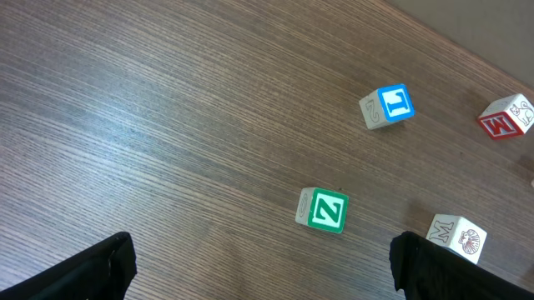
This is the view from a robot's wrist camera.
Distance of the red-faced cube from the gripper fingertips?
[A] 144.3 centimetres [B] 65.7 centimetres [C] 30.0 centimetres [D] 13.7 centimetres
C

